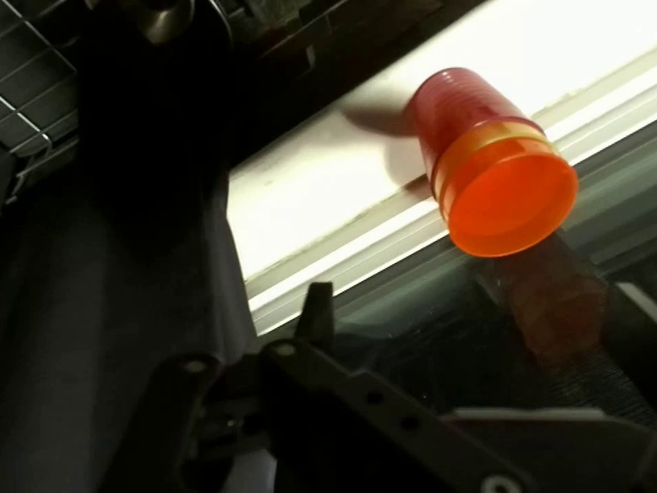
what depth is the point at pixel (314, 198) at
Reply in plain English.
Roughly 40.7 cm from the viewpoint.
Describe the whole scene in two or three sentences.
The view is tilted, with a brightly lit pale ledge running diagonally past a dark, reflective surface. Nested red, yellow and orange plastic cups rest on the ledge, and their reflection shows below. Black mechanical parts fill the bottom of the view, dark material covers the left side, and a metal wire grid is visible at the upper left.
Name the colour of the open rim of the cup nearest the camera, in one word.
Orange
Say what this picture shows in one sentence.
A stack of plastic cups lies on its side on a pale ledge beside a dark, glossy surface, with black gripper parts in the foreground.
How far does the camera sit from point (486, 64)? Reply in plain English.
Close to 34.6 cm.
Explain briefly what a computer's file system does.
It organises how files are stored, named and found on a storage device.
